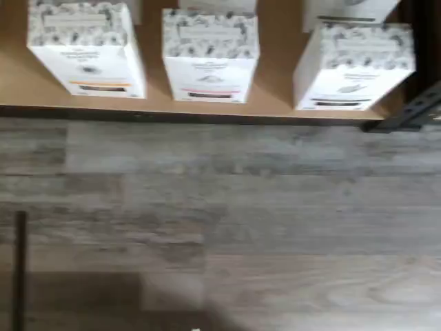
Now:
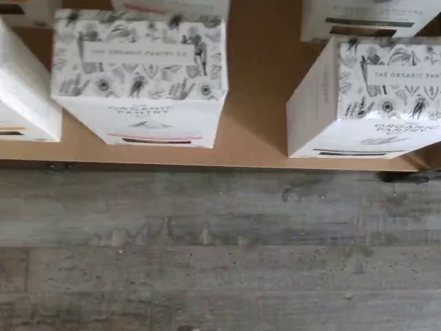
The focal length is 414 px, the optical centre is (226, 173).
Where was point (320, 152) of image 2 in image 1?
[315, 102]
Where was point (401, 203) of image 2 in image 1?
[376, 147]
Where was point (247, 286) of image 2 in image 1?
[267, 202]
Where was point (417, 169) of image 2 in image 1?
[383, 117]
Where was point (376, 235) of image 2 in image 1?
[359, 169]
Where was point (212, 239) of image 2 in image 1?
[243, 170]
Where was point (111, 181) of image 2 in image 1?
[174, 130]
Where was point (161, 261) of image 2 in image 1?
[208, 184]
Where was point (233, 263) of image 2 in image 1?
[257, 186]
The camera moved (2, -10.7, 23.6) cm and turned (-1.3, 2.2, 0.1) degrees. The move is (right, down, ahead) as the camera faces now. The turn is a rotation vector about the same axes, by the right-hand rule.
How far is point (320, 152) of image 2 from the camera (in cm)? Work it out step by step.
Same point in image 1: (315, 102)
Lens distortion: small
Corrected for the turn = (315, 102) rotated by (1.3, -2.2, -0.1) degrees = (299, 93)
Shift in y = 93 - 152 = -59 px
Pixels from centre = 93 - 173 = -80 px
Depth = (focal length × move down - pixels from centre × move ahead) / shift = (414 × (-10.7) - (-80) × 23.6) / (-59) = (-4429.8 - (-1888)) / (-59) = -2541.8 / (-59) = 43.1 cm
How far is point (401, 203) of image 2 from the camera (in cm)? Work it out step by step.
Same point in image 1: (376, 147)
Lens distortion: small
Corrected for the turn = (376, 147) rotated by (1.3, -2.2, -0.1) degrees = (358, 138)
Shift in y = 138 - 203 = -65 px
Pixels from centre = 138 - 173 = -35 px
Depth = (focal length × move down - pixels from centre × move ahead) / shift = (414 × (-10.7) - (-35) × 23.6) / (-65) = (-4429.8 - (-826)) / (-65) = -3603.8 / (-65) = 55.4 cm
